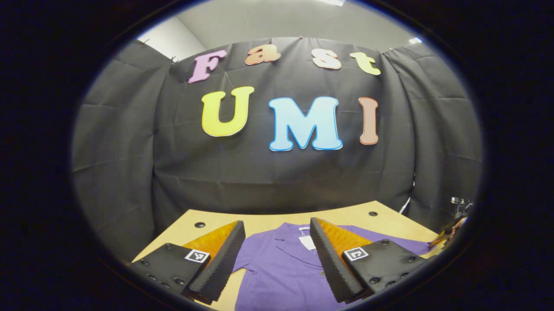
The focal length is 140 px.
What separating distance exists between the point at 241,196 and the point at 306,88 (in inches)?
32.55

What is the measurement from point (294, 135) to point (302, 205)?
0.439 m

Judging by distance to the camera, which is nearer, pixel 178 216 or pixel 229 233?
pixel 229 233

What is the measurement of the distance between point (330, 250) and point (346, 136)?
0.746 m

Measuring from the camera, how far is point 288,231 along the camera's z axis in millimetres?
490

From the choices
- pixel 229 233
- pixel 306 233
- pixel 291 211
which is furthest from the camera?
pixel 291 211

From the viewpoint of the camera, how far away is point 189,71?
0.810 meters

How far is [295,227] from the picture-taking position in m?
0.522

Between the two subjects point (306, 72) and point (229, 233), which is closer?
point (229, 233)

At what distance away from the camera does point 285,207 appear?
71.2cm

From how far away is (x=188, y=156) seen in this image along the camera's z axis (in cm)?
75.1

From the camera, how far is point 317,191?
2.328ft

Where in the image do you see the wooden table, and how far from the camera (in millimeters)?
(259,217), 636 millimeters

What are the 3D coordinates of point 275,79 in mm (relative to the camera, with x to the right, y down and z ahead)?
(-8, -569, 760)

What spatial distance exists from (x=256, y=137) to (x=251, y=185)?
0.973 feet

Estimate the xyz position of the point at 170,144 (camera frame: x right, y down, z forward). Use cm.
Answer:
(-75.7, -10.3, 75.8)

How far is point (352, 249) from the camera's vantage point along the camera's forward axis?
0.226ft

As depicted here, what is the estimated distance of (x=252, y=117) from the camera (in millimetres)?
730

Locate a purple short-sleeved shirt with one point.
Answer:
[281,267]
